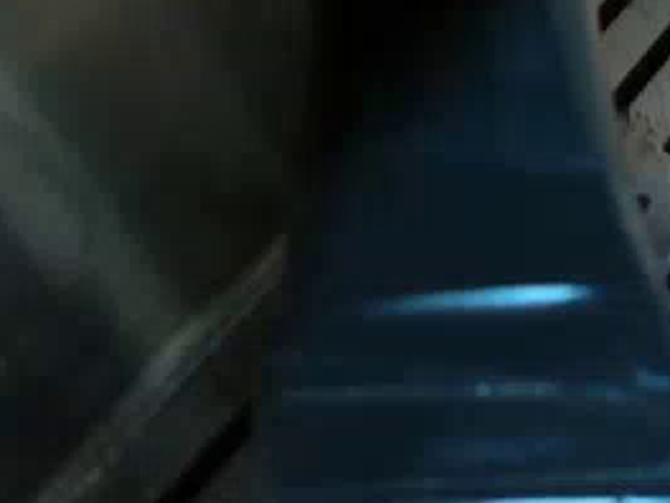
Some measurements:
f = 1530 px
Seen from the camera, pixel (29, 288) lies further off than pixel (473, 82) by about 13.4 cm.
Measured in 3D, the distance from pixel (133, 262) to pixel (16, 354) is 2.7 cm.
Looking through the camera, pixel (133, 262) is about 25.3 cm away.
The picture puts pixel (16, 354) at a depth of 23.5 cm.
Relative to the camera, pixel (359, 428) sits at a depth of 8.2 cm.
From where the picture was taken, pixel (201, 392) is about 26.6 cm away.
